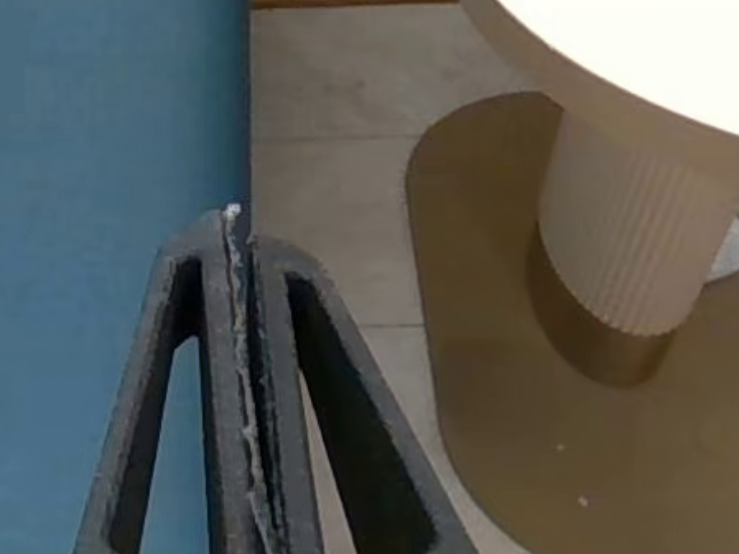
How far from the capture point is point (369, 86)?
61.46 inches

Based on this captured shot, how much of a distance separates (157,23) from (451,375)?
53.6cm

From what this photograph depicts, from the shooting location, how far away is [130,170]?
73.5 centimetres

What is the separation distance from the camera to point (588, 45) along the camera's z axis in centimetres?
38.4

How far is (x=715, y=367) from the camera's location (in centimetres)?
124.3

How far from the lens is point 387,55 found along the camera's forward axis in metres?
1.61

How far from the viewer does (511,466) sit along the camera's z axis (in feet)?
3.75

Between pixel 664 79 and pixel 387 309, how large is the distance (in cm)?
91.8

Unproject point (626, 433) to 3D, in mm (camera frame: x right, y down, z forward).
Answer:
(252, 159, 1176)

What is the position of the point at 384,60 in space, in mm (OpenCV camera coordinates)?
(15, -312, 1604)

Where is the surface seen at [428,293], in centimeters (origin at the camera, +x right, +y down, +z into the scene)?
(6.2, 1.9, 128.7)

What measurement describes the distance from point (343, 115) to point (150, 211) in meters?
0.83

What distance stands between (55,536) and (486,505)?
25.11 inches

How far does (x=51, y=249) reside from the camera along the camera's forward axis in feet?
2.22

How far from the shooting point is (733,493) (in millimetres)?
1138

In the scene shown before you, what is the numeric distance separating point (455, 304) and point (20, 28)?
617 millimetres

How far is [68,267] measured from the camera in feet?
2.20
